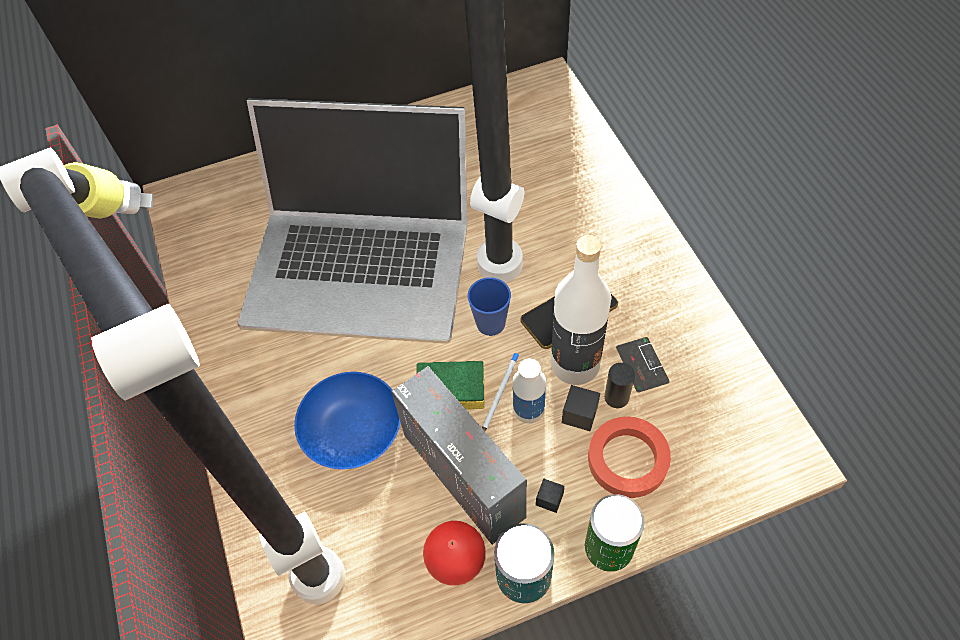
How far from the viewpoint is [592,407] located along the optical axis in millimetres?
1179

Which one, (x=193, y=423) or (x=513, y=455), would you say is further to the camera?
(x=513, y=455)

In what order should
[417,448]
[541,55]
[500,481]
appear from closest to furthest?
1. [500,481]
2. [417,448]
3. [541,55]

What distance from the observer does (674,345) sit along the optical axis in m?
1.277

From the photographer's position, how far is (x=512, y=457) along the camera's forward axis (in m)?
1.191

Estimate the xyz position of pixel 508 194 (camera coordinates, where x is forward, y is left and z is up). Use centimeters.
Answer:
(119.2, -4.1, 18.2)

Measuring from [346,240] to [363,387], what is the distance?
0.289 m

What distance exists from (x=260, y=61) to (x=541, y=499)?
86.1cm

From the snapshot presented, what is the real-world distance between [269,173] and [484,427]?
57.0 centimetres

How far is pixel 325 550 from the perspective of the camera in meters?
1.095

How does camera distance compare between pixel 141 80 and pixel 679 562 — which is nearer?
pixel 141 80

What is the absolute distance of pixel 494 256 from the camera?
1315mm

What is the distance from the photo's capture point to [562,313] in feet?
3.615

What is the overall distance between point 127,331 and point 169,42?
86.3cm

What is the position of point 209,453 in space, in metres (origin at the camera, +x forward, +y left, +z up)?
(0.722, 0.238, -0.117)

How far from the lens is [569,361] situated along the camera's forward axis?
119.2 centimetres

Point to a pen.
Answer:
(500, 391)

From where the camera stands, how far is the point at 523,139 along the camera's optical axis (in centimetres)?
152.3
